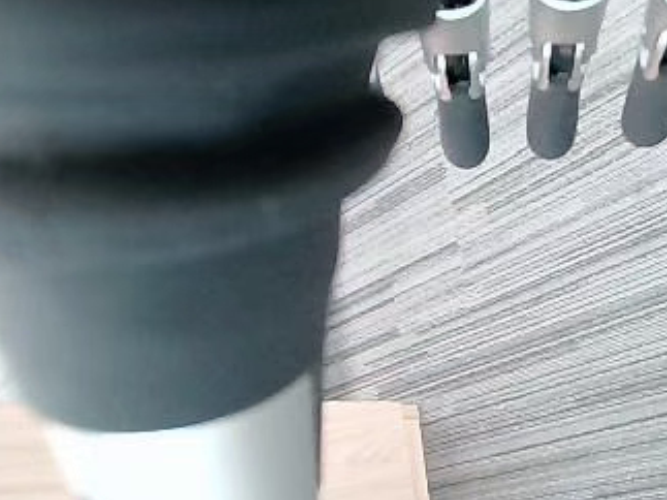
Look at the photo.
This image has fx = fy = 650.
Prompt: what depth is point column 279, row 135 at
I need it in centimetres. Reply in plain English.
Response: Looking through the camera, point column 279, row 135 is about 6.6 cm away.

Prompt: camera to point column 486, row 313 distance pls
I need it in centimetres. Reply in plain English.
Response: Point column 486, row 313 has a depth from the camera of 77.8 cm.

Prompt: Can you estimate how far point column 356, row 158 is from point column 540, row 242? I need it in centimetres. Reply in plain English.
Response: The segment joining point column 540, row 242 and point column 356, row 158 has a length of 71.2 cm.

Prompt: Find the distance between point column 219, row 463 and the camera. I need it in centimetres. Reply in plain English.
Response: Relative to the camera, point column 219, row 463 sits at a depth of 8.2 cm.

